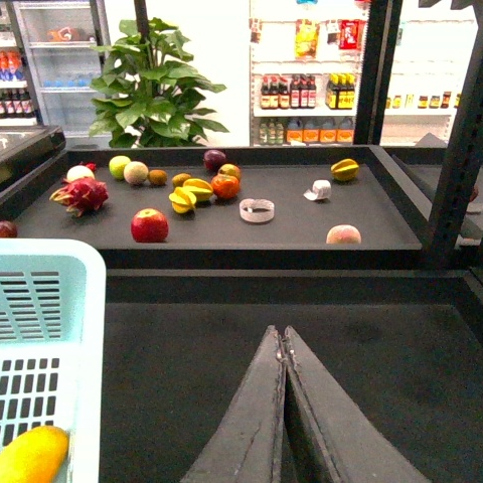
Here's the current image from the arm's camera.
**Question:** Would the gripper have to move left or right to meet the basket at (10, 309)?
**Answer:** left

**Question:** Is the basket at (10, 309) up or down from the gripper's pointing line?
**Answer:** down

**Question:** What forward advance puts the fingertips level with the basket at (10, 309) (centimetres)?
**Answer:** 26.6

